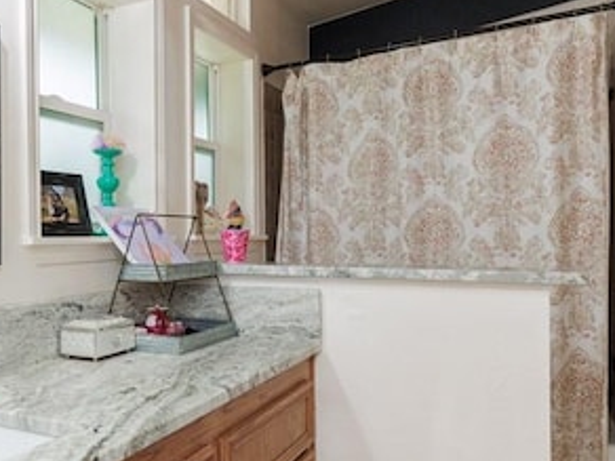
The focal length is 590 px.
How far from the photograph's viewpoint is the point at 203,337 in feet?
5.62

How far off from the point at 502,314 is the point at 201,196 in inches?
54.0

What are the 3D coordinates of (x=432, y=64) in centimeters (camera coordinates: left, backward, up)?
(-51, -274, 72)

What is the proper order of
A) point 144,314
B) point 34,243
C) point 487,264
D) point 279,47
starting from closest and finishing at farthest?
point 34,243 < point 144,314 < point 487,264 < point 279,47

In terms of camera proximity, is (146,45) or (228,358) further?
(146,45)

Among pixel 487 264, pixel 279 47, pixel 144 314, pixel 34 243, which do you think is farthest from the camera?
pixel 279 47

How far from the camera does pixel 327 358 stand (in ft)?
6.16

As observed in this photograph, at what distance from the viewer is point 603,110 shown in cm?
249

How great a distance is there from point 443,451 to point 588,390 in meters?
0.98

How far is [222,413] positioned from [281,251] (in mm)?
1768

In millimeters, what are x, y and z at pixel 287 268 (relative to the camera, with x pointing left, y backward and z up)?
(79, -1938, -127)

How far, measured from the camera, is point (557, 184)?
8.34 ft

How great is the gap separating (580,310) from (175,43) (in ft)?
6.21

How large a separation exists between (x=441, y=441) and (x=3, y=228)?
1.38 metres

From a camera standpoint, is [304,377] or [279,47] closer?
[304,377]

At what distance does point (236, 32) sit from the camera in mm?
2827

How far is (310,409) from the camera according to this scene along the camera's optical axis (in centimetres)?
184

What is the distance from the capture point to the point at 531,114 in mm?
2585

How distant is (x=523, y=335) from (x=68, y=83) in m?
1.70

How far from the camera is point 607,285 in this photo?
2502mm

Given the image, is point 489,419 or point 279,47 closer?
point 489,419

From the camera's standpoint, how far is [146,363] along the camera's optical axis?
149 centimetres

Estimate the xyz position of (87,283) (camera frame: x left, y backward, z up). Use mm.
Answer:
(703, -1773, -168)
